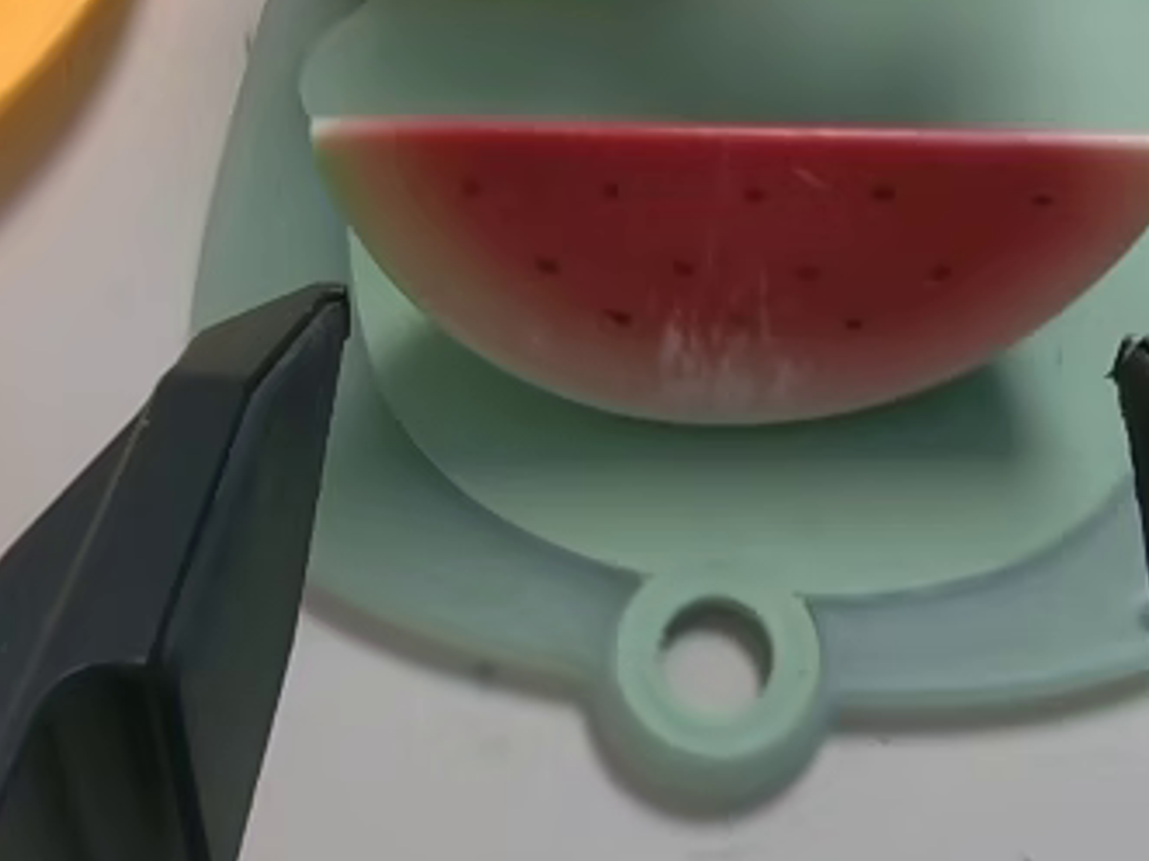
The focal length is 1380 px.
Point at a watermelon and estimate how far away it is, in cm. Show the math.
Position in the image: (661, 272)
Opposite edges: (380, 266), (1092, 281)
Size in the image = sqrt((1092 - 380)**2 + (281 - 266)**2) = 712 px
Actual size ~ 10.9 cm
Distance from the camera = focal length * actual size / size in the image = 1380 * 10.9 / 712 = 21.1 cm
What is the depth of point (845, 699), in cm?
22.9
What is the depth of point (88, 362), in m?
0.269
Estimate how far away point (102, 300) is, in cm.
27.5
